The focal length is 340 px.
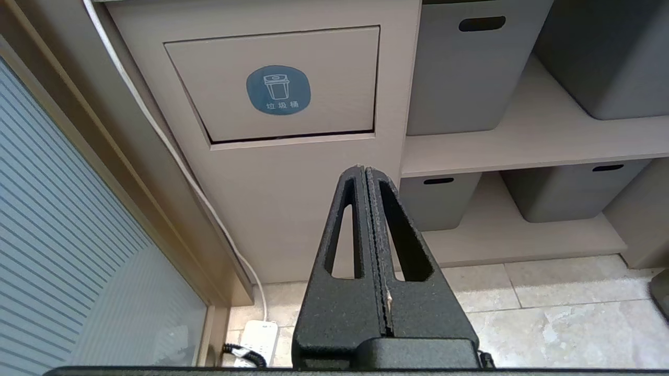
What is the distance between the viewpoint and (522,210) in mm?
1087

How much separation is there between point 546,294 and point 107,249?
1.080 metres

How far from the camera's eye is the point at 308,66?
1.663 ft

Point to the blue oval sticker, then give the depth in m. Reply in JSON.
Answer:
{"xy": [279, 90], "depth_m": 0.537}

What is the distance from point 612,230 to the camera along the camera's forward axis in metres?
1.037

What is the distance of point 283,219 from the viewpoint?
30.62 inches

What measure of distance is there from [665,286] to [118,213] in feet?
4.273

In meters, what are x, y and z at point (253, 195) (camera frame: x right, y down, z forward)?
(-0.167, 0.011, 0.708)

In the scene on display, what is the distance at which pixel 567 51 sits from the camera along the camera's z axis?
83.3 cm

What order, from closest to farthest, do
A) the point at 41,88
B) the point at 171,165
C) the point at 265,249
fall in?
the point at 41,88 < the point at 171,165 < the point at 265,249

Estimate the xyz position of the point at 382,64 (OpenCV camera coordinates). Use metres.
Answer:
(0.073, -0.188, 0.506)

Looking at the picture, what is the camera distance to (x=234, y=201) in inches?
28.24

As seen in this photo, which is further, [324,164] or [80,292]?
[324,164]

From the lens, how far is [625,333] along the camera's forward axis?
2.899ft

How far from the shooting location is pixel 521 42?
603 mm

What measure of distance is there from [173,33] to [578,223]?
47.43 inches

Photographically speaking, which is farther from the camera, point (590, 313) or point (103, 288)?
point (590, 313)

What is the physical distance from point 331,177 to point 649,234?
36.03 inches
